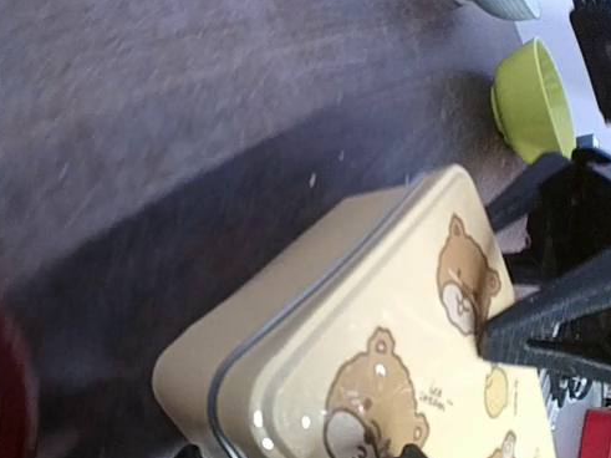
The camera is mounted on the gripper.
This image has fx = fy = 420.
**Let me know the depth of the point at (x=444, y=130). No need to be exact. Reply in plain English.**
From the lens, the point at (x=444, y=130) is about 9 in away.

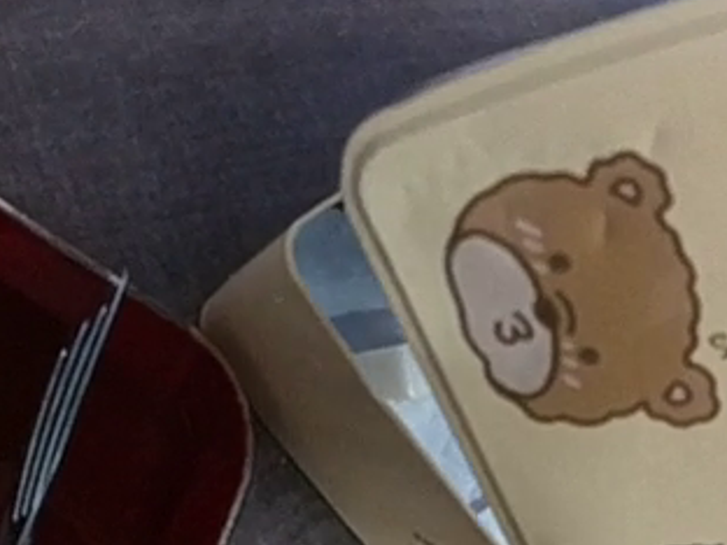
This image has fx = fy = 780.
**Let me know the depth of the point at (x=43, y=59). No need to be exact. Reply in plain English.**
From the lens, the point at (x=43, y=59) is about 8 in away.

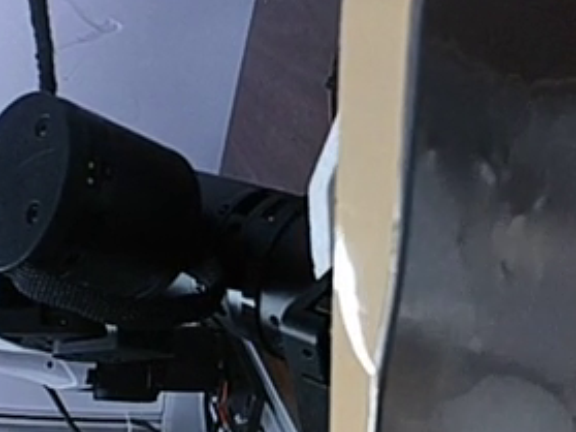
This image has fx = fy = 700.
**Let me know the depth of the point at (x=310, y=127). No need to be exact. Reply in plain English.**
From the lens, the point at (x=310, y=127) is about 20 in away.

